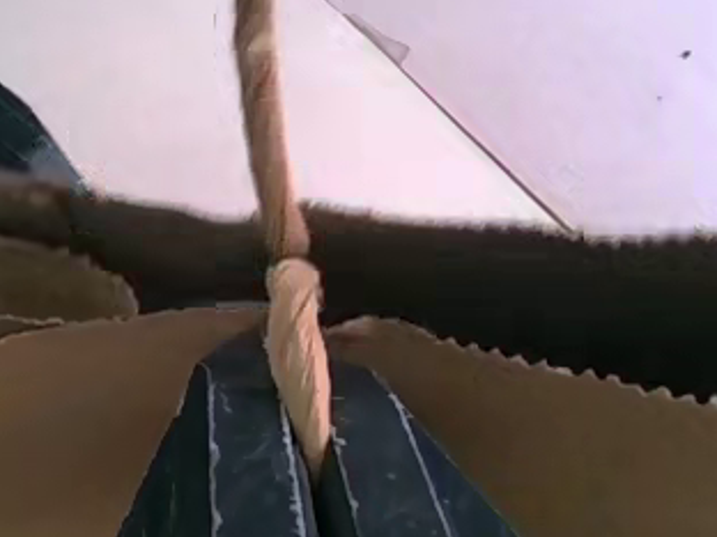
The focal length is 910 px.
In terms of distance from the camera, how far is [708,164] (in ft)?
1.094

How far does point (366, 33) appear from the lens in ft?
1.191

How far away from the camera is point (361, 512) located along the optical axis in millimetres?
68

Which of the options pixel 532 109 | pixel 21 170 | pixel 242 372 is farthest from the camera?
pixel 532 109

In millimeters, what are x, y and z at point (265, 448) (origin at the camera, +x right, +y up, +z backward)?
(-7, -14, -71)

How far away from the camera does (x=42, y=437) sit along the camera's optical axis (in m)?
0.101

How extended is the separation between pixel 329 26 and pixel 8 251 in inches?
10.76

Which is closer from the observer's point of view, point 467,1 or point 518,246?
point 518,246

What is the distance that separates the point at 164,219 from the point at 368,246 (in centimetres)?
2.5

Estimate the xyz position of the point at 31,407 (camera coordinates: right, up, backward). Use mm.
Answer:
(-37, -16, -98)

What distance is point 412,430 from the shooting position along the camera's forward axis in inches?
3.06

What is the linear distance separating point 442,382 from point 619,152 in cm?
26.0

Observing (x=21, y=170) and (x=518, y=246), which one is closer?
(x=518, y=246)

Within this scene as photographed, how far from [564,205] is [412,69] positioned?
8.1cm

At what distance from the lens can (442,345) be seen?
8.8cm

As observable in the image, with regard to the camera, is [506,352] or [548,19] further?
[548,19]

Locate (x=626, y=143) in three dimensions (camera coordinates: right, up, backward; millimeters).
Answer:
(91, 43, -335)

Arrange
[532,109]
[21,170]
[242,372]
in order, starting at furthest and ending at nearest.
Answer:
[532,109]
[21,170]
[242,372]

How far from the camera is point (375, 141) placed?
32.1 centimetres

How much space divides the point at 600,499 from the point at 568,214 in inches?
8.83

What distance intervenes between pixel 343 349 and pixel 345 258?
0.010 metres

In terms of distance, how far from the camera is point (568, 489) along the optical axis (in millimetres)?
92

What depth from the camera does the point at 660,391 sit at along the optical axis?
89 millimetres
